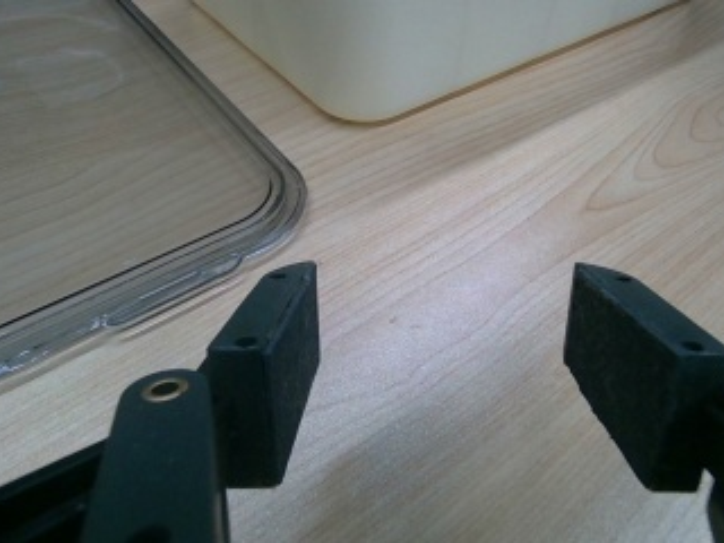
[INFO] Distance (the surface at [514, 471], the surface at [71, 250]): 15 cm
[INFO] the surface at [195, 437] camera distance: 6 cm
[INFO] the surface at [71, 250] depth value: 17 cm
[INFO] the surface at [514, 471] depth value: 12 cm
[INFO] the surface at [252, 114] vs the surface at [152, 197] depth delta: 3 cm
